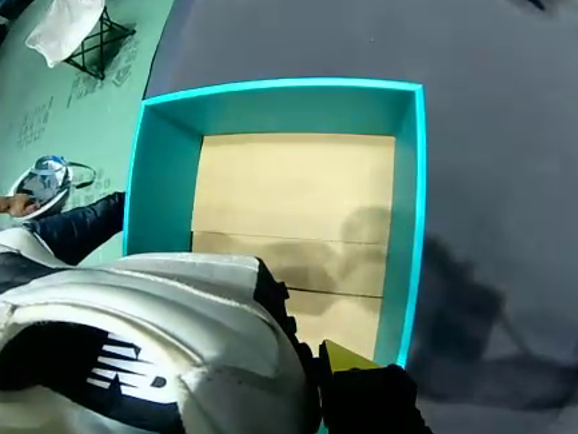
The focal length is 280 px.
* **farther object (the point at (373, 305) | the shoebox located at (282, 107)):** point at (373, 305)
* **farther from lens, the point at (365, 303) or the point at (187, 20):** point at (187, 20)
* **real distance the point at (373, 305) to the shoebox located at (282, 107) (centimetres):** 26.8
